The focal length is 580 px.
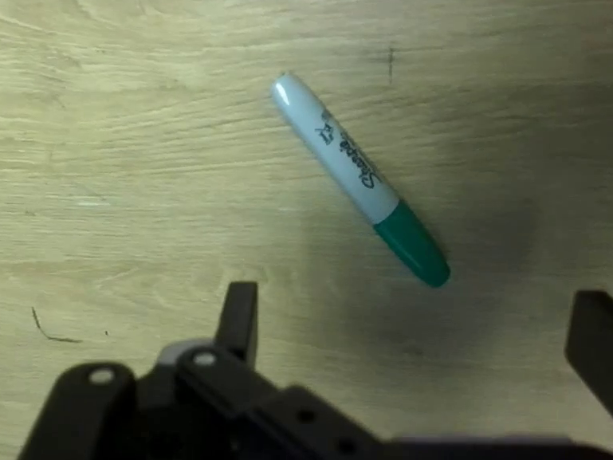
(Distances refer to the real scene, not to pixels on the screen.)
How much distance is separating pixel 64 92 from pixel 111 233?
85mm

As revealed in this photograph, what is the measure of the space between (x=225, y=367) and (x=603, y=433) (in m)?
0.340

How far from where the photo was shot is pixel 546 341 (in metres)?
0.342

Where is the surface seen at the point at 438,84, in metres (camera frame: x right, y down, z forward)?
(0.063, -0.069, 0.283)

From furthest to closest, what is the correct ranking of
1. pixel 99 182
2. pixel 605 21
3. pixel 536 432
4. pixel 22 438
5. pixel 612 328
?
pixel 22 438
pixel 536 432
pixel 99 182
pixel 605 21
pixel 612 328

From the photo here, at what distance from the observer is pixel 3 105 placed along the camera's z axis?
0.321 meters

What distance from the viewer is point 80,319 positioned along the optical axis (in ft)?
1.269

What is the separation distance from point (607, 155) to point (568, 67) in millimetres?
49

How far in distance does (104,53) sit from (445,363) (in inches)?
10.35

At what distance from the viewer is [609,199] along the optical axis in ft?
0.978

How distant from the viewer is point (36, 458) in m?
0.086

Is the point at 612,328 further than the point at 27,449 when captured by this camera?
Yes

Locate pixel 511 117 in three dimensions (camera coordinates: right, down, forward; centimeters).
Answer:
(9.8, -5.4, 28.6)

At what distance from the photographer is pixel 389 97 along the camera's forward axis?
28.9 centimetres

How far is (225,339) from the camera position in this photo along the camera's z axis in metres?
0.126

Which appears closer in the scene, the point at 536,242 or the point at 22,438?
the point at 536,242

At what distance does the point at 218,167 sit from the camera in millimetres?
320

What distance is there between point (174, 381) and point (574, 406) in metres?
0.324

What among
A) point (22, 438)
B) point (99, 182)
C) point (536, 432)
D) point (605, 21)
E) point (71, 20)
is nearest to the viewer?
point (605, 21)

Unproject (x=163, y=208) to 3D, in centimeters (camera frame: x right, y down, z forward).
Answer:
(-8.3, -1.2, 33.7)

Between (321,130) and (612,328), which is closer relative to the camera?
(612,328)

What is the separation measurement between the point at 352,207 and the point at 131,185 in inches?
4.97

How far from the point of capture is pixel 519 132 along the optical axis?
0.288m
